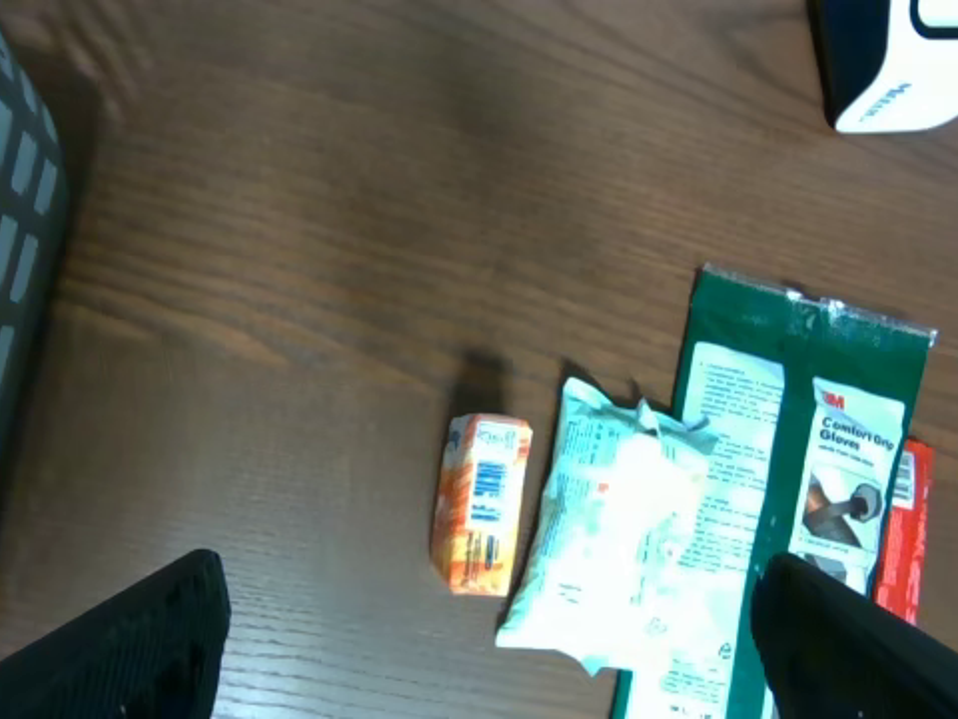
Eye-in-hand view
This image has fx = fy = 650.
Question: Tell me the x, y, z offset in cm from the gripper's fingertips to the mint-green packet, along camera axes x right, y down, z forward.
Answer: 17.6, -2.9, 26.0

